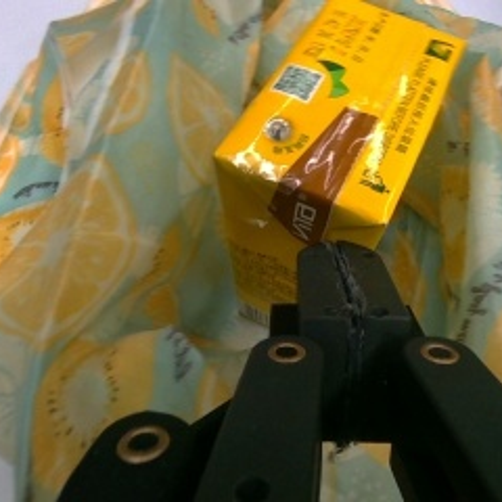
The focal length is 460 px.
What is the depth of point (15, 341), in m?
0.119
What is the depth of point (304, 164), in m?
0.118
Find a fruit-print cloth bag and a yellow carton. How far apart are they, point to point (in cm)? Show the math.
Fruit-print cloth bag: at (93, 331), depth ≈ 12.4 cm
Yellow carton: at (321, 147), depth ≈ 12.0 cm
Gap in the image plane ≈ 8.0 cm
Depth gap = 12.4 − 12.0 = 0.4 cm
Distance = √(gap in the image plane² + depth gap²) = √(8.0² + 0.4²) = 8.0 cm
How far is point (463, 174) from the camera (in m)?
0.159
